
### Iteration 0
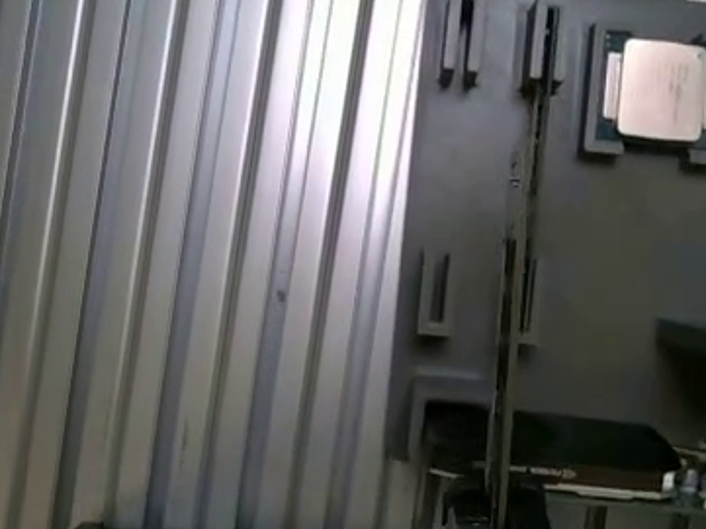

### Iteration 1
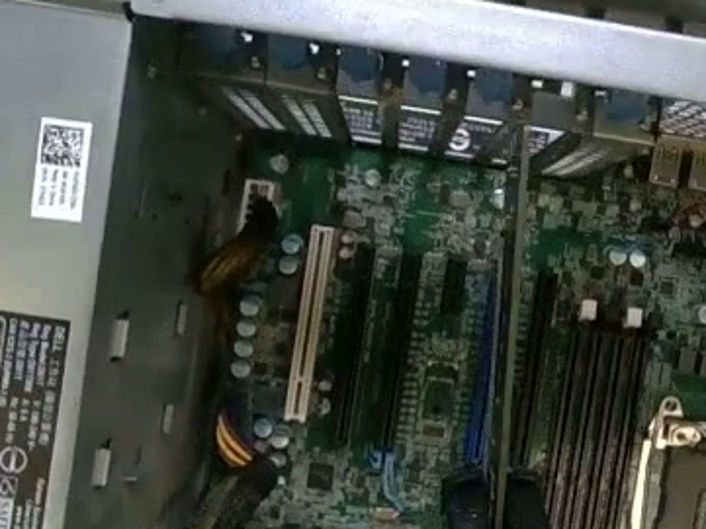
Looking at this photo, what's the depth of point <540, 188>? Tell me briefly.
345 mm, roughly.
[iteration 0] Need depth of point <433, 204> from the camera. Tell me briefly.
The depth is 335 mm.
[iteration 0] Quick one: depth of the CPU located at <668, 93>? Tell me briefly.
Looks like 318 mm.
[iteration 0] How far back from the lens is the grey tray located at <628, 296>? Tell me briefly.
Estimated at 331 mm.
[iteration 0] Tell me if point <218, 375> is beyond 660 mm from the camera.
no
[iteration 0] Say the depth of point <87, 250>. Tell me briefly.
Around 346 mm.
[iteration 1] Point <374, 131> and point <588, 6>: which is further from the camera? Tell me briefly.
Point <588, 6>, by depth.
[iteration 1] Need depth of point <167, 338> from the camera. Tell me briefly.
About 281 mm.
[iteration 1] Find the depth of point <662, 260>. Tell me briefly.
Around 342 mm.
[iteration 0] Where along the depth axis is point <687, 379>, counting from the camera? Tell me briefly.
Close to 329 mm.
